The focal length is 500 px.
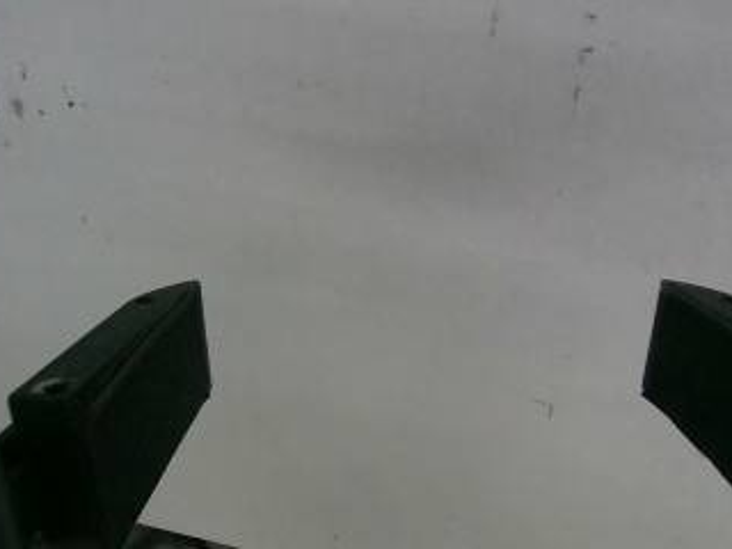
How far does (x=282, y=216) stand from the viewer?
0.174 metres

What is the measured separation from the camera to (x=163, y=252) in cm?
18.9

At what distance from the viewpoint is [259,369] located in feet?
0.639

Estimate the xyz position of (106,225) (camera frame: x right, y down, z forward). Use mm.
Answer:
(-99, -19, 191)

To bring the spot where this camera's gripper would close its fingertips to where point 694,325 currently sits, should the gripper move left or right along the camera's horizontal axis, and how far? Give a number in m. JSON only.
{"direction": "right", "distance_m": 0.043}

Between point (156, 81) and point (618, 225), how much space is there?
0.159 m

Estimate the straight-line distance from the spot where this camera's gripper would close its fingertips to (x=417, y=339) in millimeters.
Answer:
67

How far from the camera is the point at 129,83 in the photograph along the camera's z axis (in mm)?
172

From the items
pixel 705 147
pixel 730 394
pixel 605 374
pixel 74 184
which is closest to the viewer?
pixel 730 394

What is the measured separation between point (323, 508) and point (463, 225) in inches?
5.25

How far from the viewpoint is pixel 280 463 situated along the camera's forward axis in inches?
8.13

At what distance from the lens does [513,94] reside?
0.147 m

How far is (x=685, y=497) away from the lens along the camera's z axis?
0.173 meters

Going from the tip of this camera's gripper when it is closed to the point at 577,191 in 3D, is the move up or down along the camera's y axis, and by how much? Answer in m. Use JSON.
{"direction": "up", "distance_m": 0.032}

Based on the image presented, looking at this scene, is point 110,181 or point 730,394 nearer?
point 730,394

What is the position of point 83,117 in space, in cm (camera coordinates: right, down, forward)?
(-10.1, -5.6, 18.0)

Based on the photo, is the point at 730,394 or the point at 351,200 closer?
the point at 730,394

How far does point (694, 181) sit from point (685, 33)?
0.041m

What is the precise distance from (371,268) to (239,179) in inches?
2.18

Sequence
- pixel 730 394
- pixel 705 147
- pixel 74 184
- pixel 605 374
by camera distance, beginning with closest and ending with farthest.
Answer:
pixel 730 394 < pixel 705 147 < pixel 605 374 < pixel 74 184

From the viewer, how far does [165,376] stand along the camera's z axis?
0.269 feet

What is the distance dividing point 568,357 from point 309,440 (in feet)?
0.342

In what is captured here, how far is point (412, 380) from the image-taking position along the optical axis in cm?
18.2

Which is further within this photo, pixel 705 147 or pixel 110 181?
pixel 110 181

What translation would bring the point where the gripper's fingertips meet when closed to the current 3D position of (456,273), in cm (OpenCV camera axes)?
(1.9, -0.7, 5.5)

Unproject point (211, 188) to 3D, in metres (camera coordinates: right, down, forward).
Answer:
(-0.054, -0.030, 0.177)
